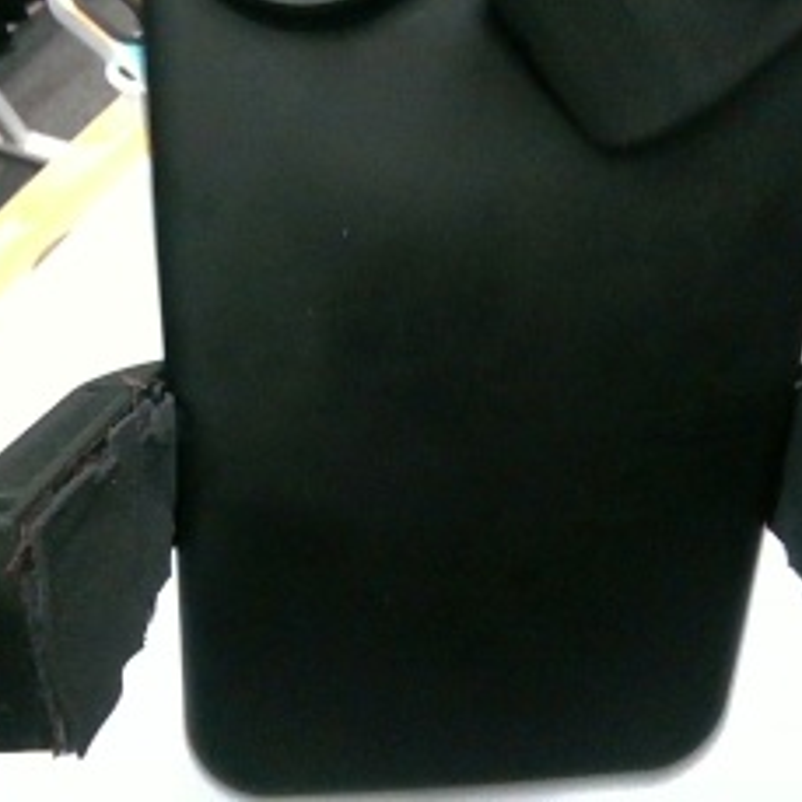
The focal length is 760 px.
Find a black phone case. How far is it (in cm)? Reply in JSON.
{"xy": [488, 295], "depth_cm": 7.8}
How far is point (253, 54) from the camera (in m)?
0.07
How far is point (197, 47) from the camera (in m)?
0.07
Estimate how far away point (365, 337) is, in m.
0.08
